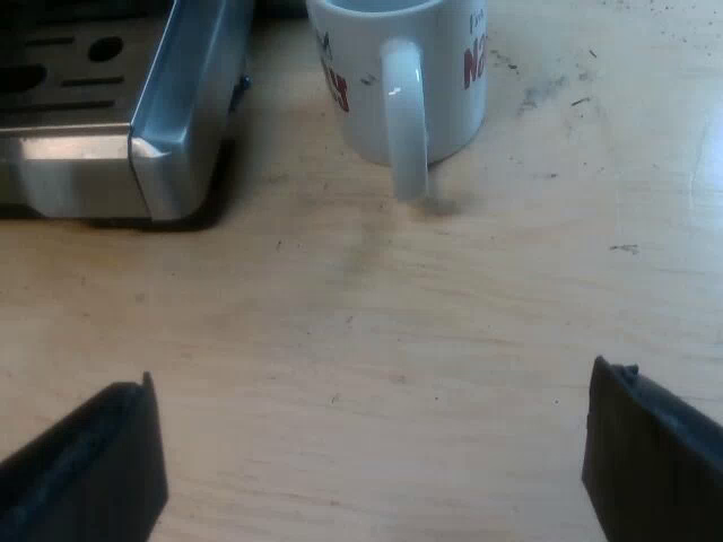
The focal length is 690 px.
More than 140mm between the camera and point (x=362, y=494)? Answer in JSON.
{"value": true}

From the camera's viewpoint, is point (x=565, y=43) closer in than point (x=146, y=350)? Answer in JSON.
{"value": false}

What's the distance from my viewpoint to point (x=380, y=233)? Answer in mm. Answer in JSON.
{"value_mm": 340}

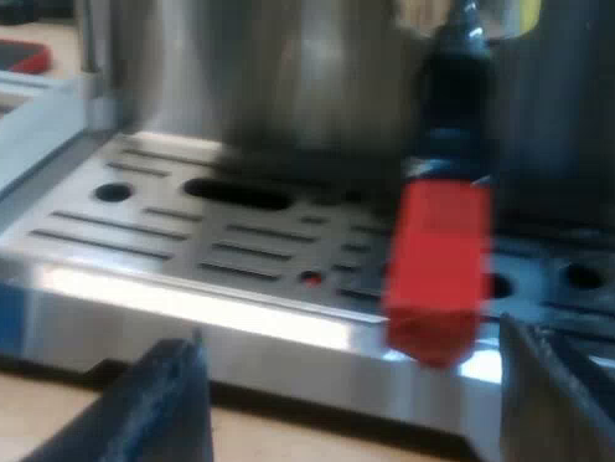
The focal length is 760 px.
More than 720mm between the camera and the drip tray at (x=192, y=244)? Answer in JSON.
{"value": false}

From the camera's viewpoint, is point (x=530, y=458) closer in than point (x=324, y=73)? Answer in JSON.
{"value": true}

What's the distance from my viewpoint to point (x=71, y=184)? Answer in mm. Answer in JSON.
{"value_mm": 376}

